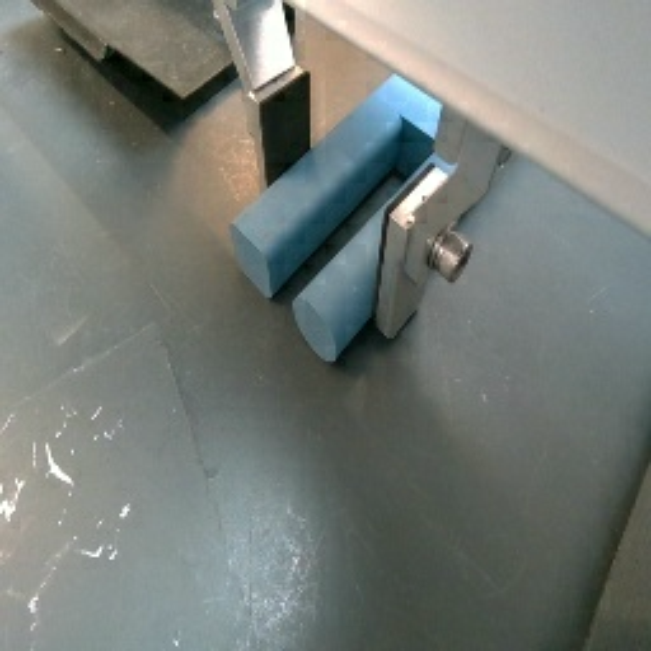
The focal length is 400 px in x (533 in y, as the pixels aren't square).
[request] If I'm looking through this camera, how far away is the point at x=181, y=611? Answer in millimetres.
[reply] 104
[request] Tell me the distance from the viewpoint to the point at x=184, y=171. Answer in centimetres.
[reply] 17
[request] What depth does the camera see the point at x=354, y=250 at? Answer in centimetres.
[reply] 13
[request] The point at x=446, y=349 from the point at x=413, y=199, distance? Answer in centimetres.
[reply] 5
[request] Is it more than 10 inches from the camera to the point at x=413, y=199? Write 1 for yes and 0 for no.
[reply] 0
